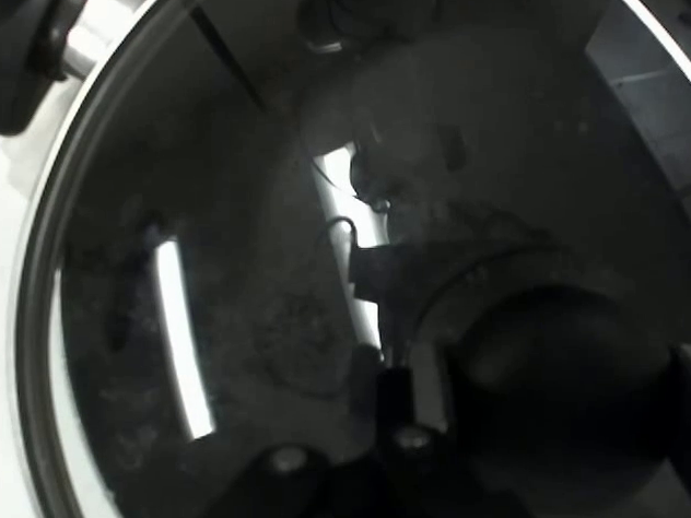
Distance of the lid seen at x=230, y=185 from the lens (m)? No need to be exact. 0.21 meters
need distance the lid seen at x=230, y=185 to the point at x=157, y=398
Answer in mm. 59 millimeters
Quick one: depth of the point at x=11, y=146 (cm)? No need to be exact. 32 centimeters
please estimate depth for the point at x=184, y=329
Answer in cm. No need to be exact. 21 centimeters
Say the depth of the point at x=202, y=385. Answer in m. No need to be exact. 0.21 meters
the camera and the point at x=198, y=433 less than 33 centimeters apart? Yes
